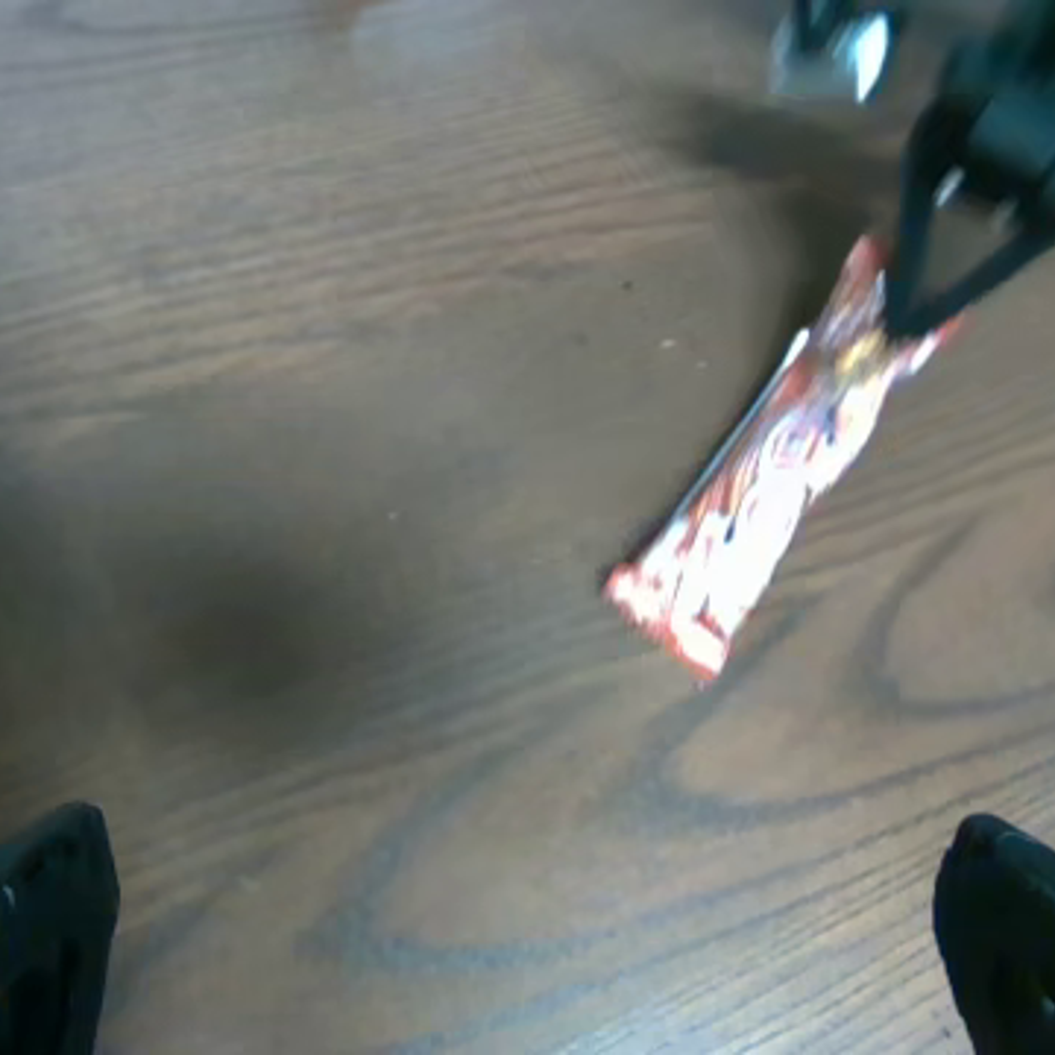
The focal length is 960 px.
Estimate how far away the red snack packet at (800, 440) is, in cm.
38.9
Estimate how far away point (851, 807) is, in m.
0.341
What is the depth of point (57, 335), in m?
0.390
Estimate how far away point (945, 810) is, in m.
0.345
